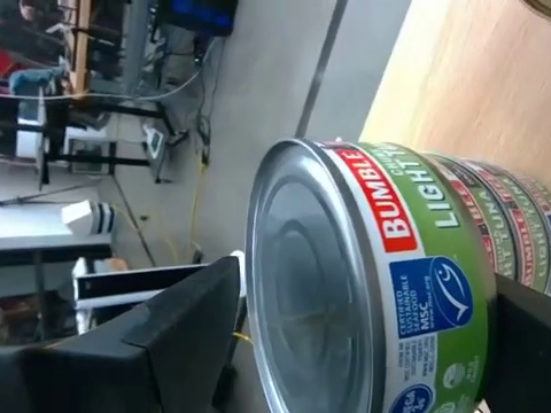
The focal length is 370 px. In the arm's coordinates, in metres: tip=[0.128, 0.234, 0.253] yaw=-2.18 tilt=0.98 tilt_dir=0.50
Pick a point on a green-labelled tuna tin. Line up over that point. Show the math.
Green-labelled tuna tin: at (371, 280)
Spot straight below the gripper: (525, 253)
Error right in the picture ≈ 0.032 m (measured in the arm's xy plane; from this camera angle, the point appears left of the landing spot)
Error up in the picture ≈ 0.004 m
Picture right, in the arm's axes = (cos(yaw), sin(yaw)) = (cos(-2.18), sin(-2.18)) = (-0.572, -0.820)
Picture up, in the arm's axes = (-sin(yaw), cos(yaw)) = (0.820, -0.572)
Move = error right · picture right + error up · picture up = 0.032 · (-0.572, -0.820) + 0.004 · (0.820, -0.572) = (-0.015, -0.029) m
Goal = tip + move = (0.128, 0.234) + (-0.015, -0.029) = (0.113, 0.205) m
Length of the move = √((-0.015)² + (-0.029)²) = 0.033 m
Lined up before moving (within 0.02 m)? 0.033 ≥ 0.02, so no
